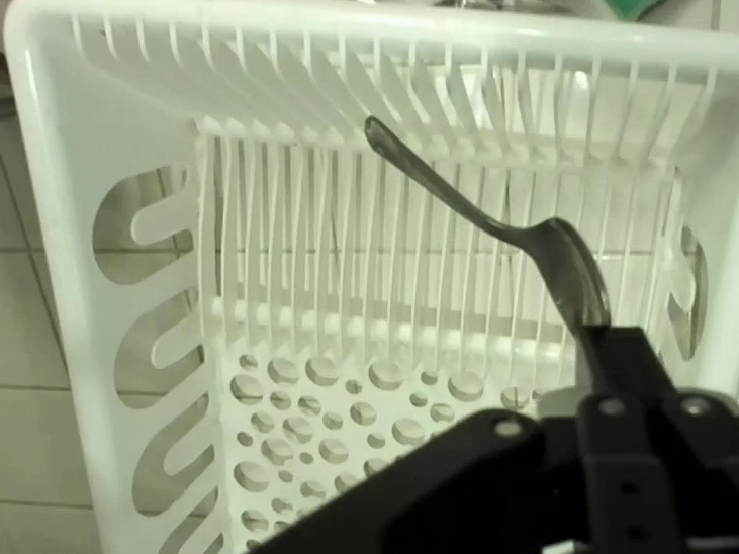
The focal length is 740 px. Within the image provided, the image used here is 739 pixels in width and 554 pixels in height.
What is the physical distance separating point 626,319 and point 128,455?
0.30 meters

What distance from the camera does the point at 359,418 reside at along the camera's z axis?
51.9 centimetres

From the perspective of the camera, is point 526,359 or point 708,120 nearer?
point 708,120

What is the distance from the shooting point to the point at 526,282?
0.45 metres

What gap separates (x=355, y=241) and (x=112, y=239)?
137mm

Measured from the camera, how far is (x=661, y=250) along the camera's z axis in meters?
0.41

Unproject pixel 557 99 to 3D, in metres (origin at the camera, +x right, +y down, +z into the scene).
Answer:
(0.081, -0.076, 0.311)

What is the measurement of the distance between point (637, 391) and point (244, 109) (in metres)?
0.31

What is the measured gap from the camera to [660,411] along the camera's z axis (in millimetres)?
120

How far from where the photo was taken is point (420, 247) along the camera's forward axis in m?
0.45

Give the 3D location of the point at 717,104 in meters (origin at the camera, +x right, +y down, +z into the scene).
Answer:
(0.142, -0.071, 0.287)

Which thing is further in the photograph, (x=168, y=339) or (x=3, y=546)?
(x=3, y=546)

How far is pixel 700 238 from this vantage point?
0.34 meters

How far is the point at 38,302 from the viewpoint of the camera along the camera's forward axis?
56.6cm

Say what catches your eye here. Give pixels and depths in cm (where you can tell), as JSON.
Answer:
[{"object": "silver spoon", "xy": [568, 264]}, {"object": "white plate rack", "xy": [396, 21], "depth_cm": 30.2}]

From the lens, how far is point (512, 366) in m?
0.46

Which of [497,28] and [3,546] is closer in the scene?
[497,28]

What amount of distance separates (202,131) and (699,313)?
297 mm
